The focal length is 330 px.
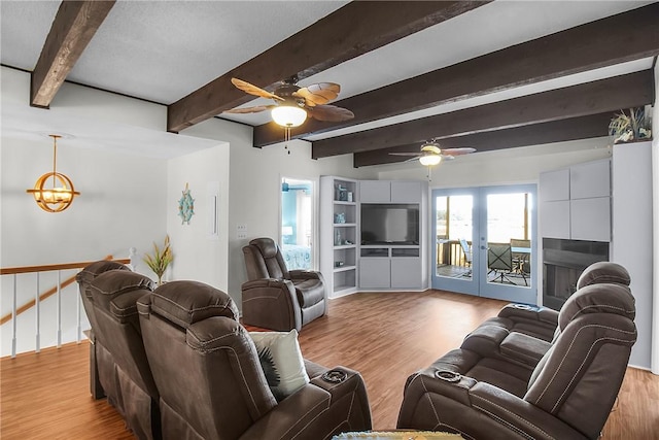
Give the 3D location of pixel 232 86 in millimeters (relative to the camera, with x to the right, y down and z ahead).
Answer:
(-922, -1268, 3135)

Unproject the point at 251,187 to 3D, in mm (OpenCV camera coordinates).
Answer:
(-1183, -502, 5035)

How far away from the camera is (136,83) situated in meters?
3.49

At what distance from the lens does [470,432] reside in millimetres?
1386

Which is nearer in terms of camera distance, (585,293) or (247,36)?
(585,293)

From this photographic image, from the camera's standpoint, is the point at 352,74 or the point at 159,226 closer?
the point at 352,74

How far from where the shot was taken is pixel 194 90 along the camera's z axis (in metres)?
3.65

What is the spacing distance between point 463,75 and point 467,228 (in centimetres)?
418

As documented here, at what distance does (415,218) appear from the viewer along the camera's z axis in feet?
22.2

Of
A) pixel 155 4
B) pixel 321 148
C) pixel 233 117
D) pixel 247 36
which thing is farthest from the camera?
pixel 321 148

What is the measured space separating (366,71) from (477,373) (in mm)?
2683

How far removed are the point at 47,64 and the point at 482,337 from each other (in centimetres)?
383

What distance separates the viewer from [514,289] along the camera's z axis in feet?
19.4

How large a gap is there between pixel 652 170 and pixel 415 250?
3992 millimetres

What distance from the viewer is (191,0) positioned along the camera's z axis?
210 cm

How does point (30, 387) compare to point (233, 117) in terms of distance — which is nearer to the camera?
point (30, 387)

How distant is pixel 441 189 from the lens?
6820 mm

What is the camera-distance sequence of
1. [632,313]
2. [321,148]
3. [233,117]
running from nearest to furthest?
1. [632,313]
2. [233,117]
3. [321,148]

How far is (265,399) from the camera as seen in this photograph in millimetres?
1358

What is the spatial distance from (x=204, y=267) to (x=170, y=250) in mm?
1246

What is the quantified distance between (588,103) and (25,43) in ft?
16.8

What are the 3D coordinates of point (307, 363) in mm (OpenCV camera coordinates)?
(-142, 919, 2123)

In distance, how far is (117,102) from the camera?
12.3ft
